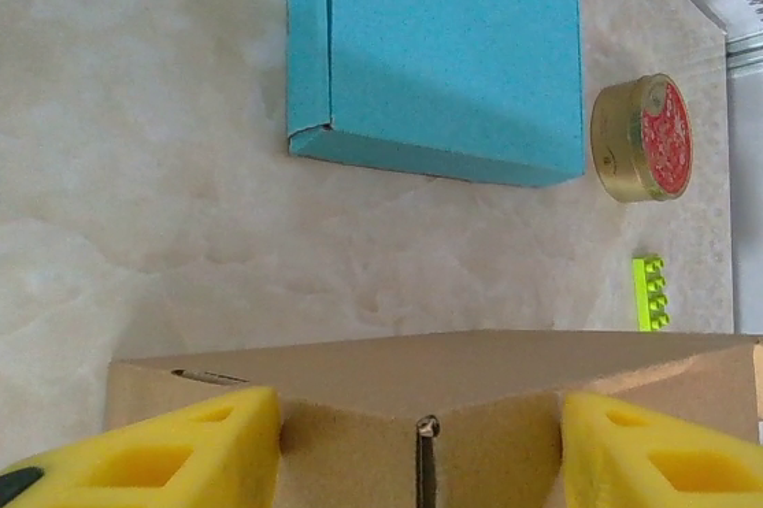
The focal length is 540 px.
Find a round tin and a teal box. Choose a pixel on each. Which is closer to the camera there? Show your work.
Round tin: pixel (640, 128), depth ≈ 38.4 cm
Teal box: pixel (433, 55), depth ≈ 25.2 cm
Compare the depths: 25.2 < 38.4
Closer to the camera: teal box
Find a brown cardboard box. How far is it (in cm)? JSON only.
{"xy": [360, 479], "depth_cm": 8.0}
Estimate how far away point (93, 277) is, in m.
0.178
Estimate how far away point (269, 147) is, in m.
0.225
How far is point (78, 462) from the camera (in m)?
0.066
